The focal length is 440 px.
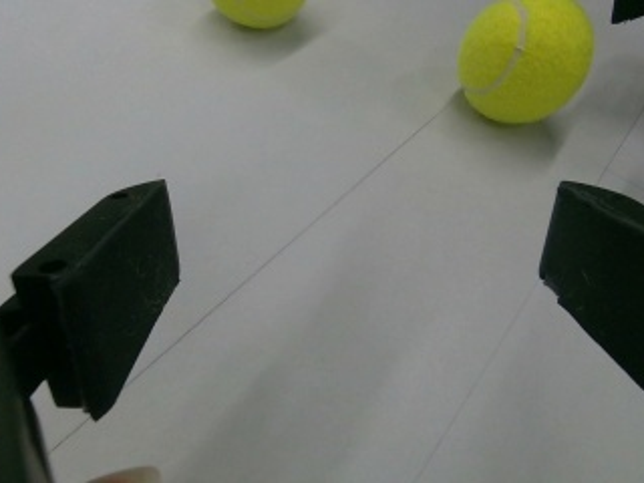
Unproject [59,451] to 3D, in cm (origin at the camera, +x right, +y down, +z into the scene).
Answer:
(-8.0, 6.4, 13.4)

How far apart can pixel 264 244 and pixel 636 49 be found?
33.4 centimetres

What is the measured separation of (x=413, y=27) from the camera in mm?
303

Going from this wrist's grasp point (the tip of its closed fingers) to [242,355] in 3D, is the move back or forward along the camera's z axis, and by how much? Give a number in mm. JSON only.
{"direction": "forward", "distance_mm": 50}

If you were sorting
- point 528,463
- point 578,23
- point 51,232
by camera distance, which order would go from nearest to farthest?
point 528,463, point 51,232, point 578,23

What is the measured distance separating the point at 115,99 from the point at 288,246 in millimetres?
125

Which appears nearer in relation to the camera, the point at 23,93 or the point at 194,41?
the point at 23,93

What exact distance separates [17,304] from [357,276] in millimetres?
130

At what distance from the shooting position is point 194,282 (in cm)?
17.2

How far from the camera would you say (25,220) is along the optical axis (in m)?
0.180

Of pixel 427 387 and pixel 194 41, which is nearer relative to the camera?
pixel 427 387

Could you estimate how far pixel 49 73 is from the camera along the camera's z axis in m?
0.233

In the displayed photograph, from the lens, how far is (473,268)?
0.191 metres

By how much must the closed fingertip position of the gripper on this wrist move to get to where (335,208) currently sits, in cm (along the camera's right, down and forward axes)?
(-0.1, -1.1, 9.4)

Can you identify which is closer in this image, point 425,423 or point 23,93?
point 425,423

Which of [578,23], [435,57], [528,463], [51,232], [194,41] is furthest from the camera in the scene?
[435,57]

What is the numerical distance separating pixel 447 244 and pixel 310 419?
0.322 feet

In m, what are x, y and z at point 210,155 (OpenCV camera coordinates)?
(-0.054, -0.041, 0.211)

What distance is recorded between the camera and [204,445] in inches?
5.50

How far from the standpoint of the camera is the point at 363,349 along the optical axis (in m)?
0.164

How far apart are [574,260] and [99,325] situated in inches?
3.42

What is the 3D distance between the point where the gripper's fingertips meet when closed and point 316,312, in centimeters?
7.1

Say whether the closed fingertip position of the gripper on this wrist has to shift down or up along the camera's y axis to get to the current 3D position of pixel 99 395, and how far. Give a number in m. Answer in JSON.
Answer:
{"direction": "down", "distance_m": 0.030}

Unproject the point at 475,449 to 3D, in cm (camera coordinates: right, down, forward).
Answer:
(5.3, 7.1, 14.7)

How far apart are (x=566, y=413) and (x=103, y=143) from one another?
228mm

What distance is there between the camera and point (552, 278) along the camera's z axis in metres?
0.091

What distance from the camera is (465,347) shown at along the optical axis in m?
0.169
